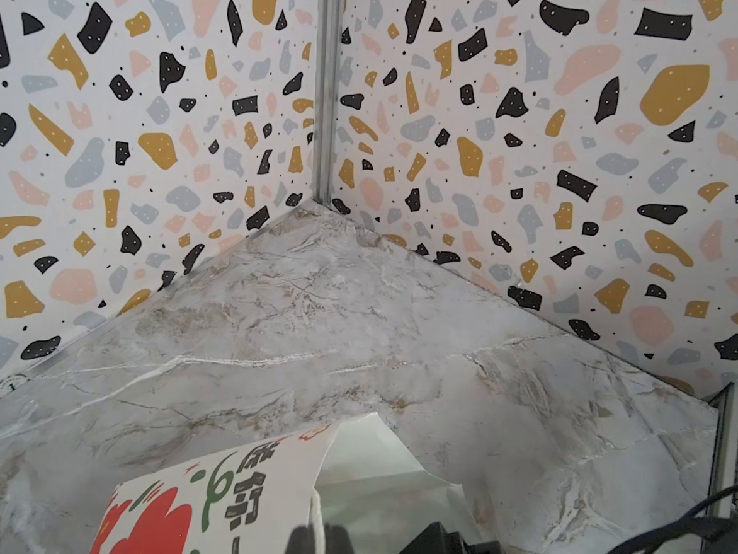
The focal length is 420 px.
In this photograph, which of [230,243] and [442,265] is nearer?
[230,243]

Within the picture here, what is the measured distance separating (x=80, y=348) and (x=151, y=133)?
285 millimetres

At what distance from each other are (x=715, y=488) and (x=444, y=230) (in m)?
0.495

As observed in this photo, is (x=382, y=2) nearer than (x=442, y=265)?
Yes

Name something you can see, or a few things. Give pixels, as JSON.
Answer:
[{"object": "tipped paper bag", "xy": [186, 537]}]

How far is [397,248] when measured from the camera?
778mm

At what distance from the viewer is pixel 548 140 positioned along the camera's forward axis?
2.135 feet

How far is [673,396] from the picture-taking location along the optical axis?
612mm

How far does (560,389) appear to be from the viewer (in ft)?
1.937

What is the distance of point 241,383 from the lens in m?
0.521

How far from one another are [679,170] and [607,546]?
43.1 centimetres

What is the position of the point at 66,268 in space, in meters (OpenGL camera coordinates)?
(-0.395, 0.010, -0.512)

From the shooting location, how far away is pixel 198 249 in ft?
2.274

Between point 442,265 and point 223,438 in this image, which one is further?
point 442,265

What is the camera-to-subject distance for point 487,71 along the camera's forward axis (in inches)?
25.76

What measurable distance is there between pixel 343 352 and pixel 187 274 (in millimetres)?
306

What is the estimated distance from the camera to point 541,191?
68.2cm

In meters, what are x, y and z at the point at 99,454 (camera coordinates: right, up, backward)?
(-0.301, -0.185, -0.427)
